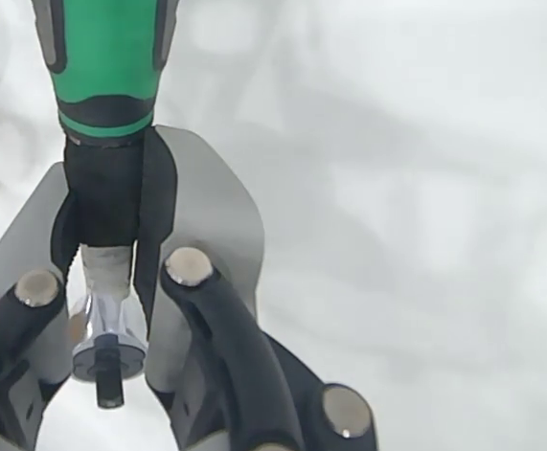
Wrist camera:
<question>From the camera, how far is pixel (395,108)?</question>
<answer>Roughly 131 mm from the viewpoint.</answer>
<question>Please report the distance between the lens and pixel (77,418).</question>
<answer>About 302 mm from the camera.</answer>
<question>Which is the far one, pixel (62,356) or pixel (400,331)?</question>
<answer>It would be pixel (400,331).</answer>
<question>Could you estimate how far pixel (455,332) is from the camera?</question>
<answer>Roughly 180 mm from the viewpoint.</answer>
